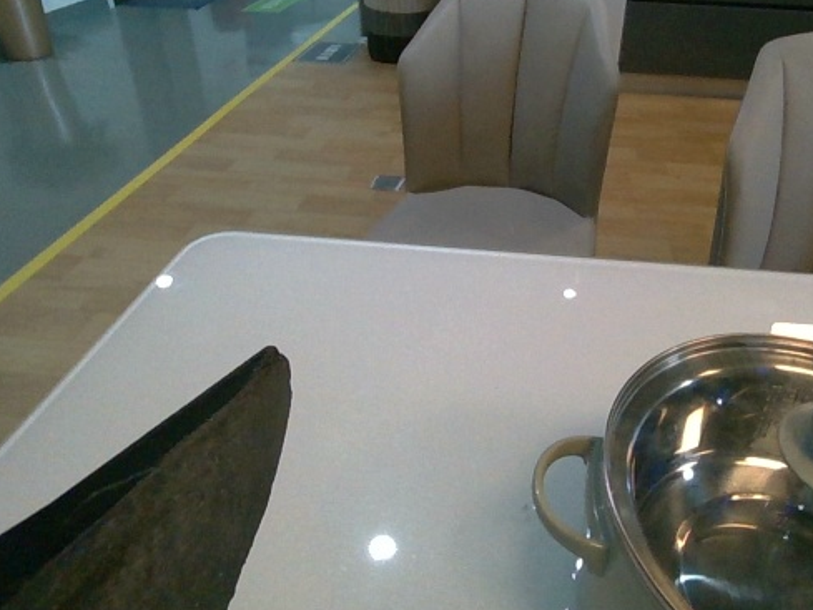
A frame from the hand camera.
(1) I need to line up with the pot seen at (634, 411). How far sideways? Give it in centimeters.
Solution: right by 7.1 centimeters
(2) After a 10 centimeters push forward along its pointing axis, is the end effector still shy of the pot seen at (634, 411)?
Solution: yes
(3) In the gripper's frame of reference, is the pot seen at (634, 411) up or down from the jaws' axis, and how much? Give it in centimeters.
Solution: down by 21.5 centimeters
